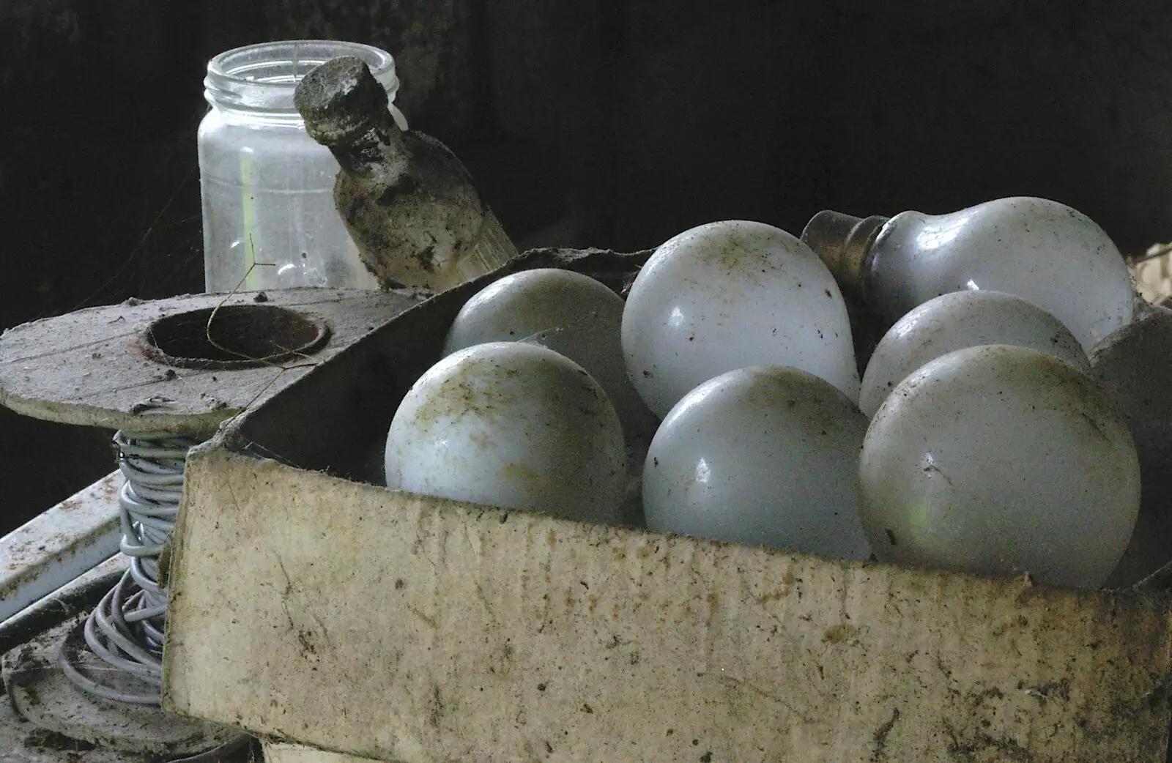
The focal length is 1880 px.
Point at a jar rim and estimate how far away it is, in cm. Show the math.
Position in the image: (284, 73)
Edge pixels: (204, 85), (390, 56)
Span in the image = √((390 - 204)² + (85 - 56)²) = 188 px
Physical span ≈ 7.2 cm
Distance from the camera = focal length · physical span / span in the image = 1880 · 7.2 / 188 = 72.0 cm
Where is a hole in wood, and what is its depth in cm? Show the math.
Position in the image: (234, 337)
Edge pixels: (142, 343), (327, 333)
Span in the image = √((327 - 142)² + (343 - 333)²) = 185 px
Physical span ≈ 5.8 cm
Distance from the camera = focal length · physical span / span in the image = 1880 · 5.8 / 185 = 58.9 cm
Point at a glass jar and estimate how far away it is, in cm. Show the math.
Position in the image: (275, 171)
Edge pixels: (273, 286), (275, 42)
Span in the image = √((275 - 273)² + (286 - 42)²) = 244 px
Physical span ≈ 9.1 cm
Distance from the camera = focal length · physical span / span in the image = 1880 · 9.1 / 244 = 70.1 cm
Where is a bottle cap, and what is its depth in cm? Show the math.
Position in the image: (340, 101)
Edge pixels: (305, 122), (376, 80)
Span in the image = √((376 - 305)² + (122 - 80)²) = 82 px
Physical span ≈ 2.5 cm
Distance from the camera = focal length · physical span / span in the image = 1880 · 2.5 / 82 = 57.3 cm
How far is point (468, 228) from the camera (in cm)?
61.5
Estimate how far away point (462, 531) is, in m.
0.391
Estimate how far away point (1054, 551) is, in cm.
38.4
